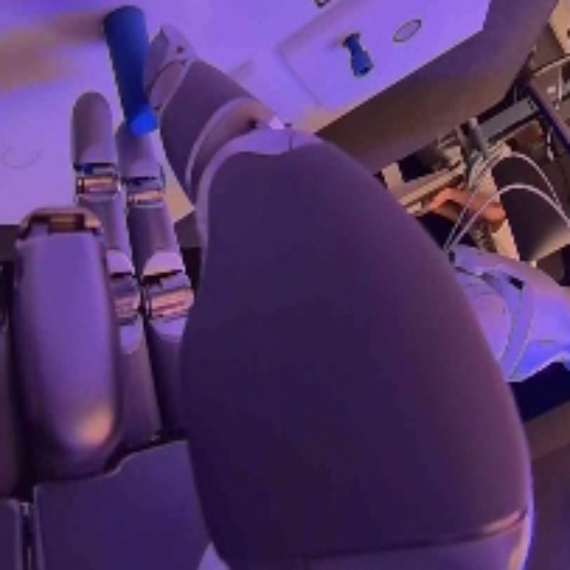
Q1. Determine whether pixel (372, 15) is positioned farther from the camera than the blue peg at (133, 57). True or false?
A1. true

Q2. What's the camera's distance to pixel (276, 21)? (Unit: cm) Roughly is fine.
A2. about 18 centimetres

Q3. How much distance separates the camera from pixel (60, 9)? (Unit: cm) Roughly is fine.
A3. about 11 centimetres

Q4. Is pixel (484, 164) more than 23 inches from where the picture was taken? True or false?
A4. true

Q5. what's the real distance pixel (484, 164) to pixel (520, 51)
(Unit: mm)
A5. about 912 millimetres

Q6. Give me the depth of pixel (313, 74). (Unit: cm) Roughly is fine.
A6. about 24 centimetres

